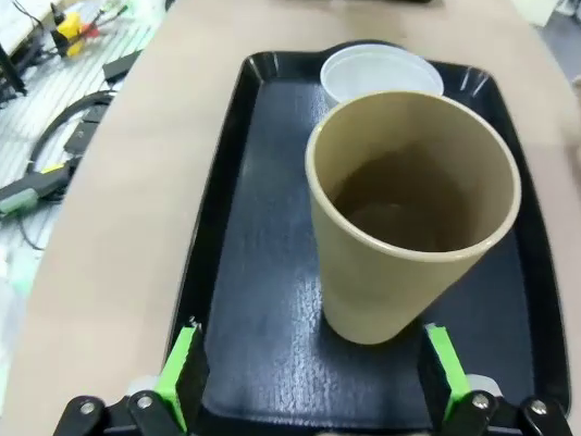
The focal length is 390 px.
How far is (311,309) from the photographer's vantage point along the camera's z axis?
282mm

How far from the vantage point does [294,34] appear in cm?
48.8

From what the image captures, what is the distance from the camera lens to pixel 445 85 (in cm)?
41.3

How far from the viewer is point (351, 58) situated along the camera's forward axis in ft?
1.206

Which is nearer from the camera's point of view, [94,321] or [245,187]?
[94,321]

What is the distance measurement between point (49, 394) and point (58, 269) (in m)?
0.114

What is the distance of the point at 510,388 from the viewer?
24.0cm

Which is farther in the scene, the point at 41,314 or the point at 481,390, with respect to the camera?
the point at 41,314

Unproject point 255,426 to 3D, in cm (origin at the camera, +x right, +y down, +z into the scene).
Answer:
(-2.4, 13.7, 23.4)

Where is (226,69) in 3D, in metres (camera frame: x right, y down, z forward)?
(-0.078, -0.180, 0.451)

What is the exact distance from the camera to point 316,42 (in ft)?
1.557

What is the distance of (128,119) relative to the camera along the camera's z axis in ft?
1.361

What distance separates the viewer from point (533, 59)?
1.505 feet

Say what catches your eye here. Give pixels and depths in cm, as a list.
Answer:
- brown cup (411,213): 22.9 cm

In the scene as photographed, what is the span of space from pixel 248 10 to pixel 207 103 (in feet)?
0.723

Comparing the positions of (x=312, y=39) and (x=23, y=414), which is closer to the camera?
(x=23, y=414)

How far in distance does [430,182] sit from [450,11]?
477mm

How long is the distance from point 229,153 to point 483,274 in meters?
0.243
